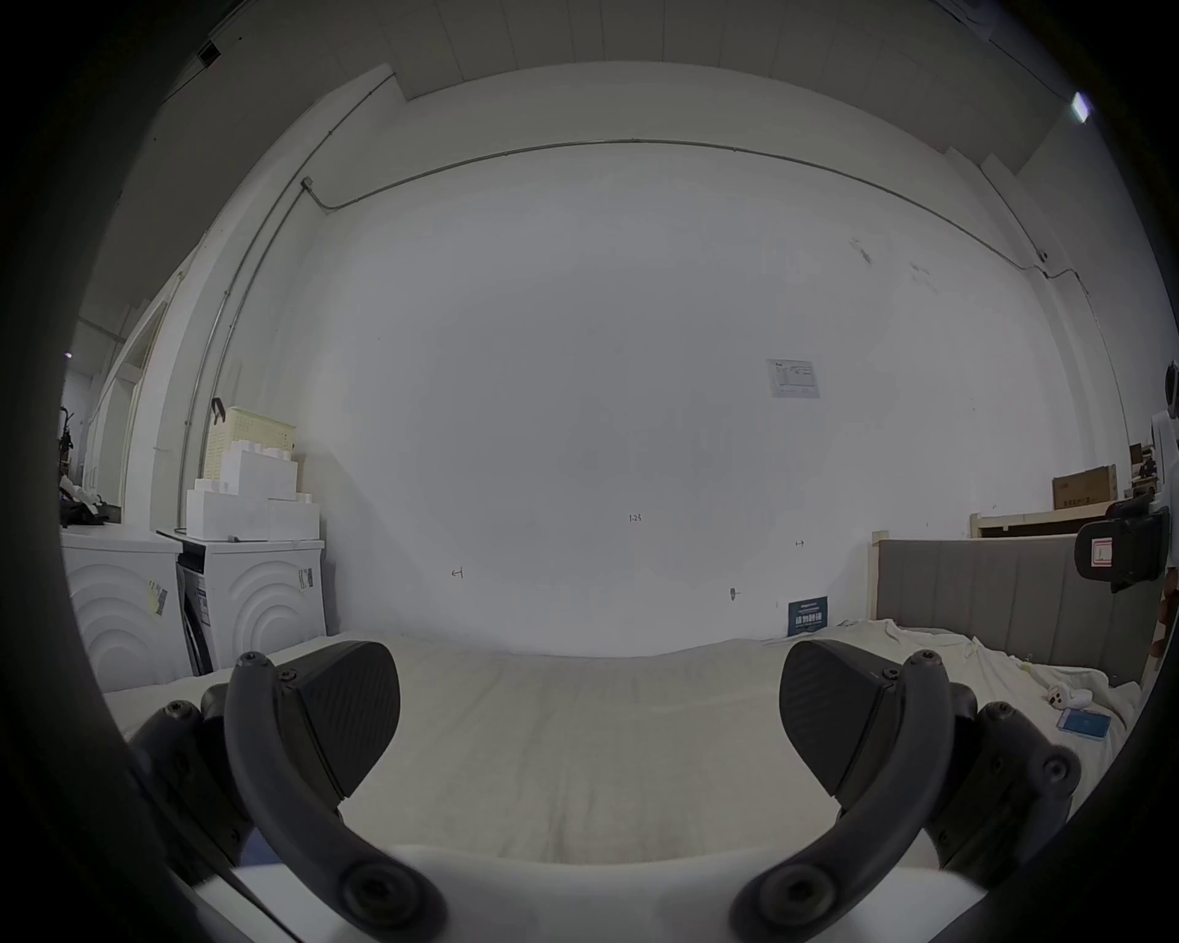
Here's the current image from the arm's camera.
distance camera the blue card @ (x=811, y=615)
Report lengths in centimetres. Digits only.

106.2

